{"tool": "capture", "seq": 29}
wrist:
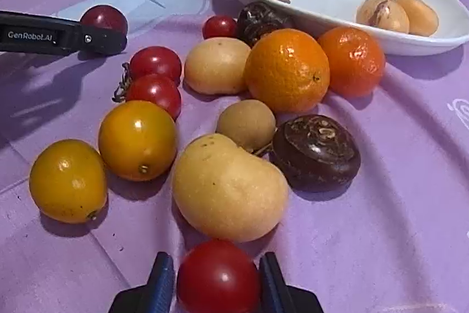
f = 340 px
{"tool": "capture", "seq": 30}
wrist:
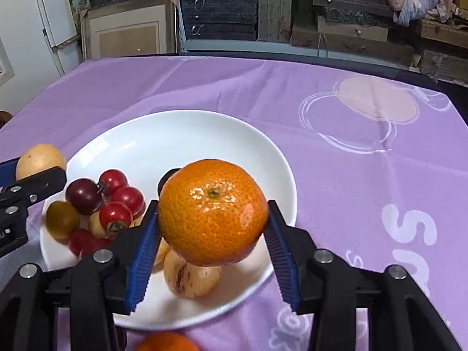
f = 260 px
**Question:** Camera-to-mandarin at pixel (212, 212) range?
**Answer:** 9.8 centimeters.

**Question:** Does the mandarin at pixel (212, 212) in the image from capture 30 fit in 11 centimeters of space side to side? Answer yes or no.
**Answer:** Yes.

